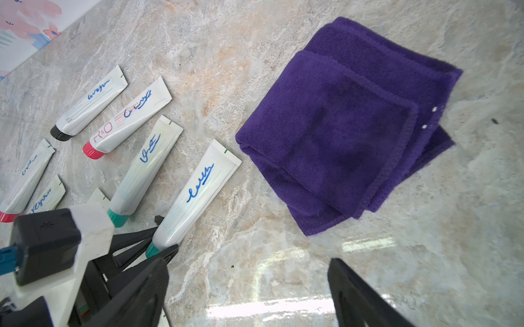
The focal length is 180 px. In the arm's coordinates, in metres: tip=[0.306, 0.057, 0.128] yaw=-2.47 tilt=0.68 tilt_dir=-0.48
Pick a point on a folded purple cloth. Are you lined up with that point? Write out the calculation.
Folded purple cloth: at (340, 128)
Spot straight below the gripper: (287, 228)
Offset right in the image ≈ 0.057 m
Offset up in the image ≈ 0.095 m
Image right, in the arm's axes = (cos(yaw), sin(yaw)) = (cos(-2.47), sin(-2.47)) = (-0.783, -0.622)
Image up, in the arm's axes = (-sin(yaw), cos(yaw)) = (0.622, -0.783)
Move = offset right × image right + offset up × image up = 0.057 × (-0.783, -0.622) + 0.095 × (0.622, -0.783) = (0.014, -0.110) m
New position = tip + move = (0.306, 0.057) + (0.014, -0.110) = (0.320, -0.053) m
Length of the move = √(0.014² + (-0.110)²) = 0.111 m
Lined up (within 0.02 m)? 0.111 ≥ 0.02, so no
